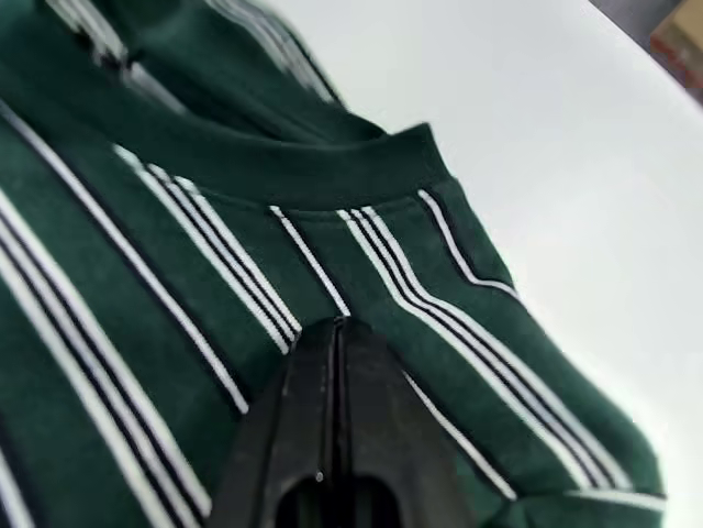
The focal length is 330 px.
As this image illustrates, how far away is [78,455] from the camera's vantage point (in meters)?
0.076

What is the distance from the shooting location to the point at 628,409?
0.400 feet

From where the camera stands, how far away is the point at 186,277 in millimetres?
92

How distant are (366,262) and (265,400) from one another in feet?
0.182

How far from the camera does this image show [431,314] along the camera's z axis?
10.4 centimetres

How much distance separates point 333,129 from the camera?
4.62 inches

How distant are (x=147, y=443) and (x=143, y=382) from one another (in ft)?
0.047

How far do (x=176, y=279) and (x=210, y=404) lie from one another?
35 mm

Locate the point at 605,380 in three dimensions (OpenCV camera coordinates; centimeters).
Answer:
(9.5, 3.5, 12.4)

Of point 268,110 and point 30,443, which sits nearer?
point 30,443

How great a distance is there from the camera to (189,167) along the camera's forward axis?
0.103 metres

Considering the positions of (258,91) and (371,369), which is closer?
(371,369)

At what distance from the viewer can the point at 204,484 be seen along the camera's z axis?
78 millimetres

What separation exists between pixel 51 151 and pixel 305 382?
0.101m

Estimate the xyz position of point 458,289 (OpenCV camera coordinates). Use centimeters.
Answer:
(3.5, 0.1, 10.9)

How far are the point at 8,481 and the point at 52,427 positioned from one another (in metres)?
0.014

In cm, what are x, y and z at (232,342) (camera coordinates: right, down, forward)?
(-3.2, 1.5, 8.9)

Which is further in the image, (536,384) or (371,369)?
(536,384)

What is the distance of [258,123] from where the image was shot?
11.1 centimetres

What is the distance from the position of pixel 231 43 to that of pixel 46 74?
0.060 m

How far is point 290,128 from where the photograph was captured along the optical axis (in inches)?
4.46
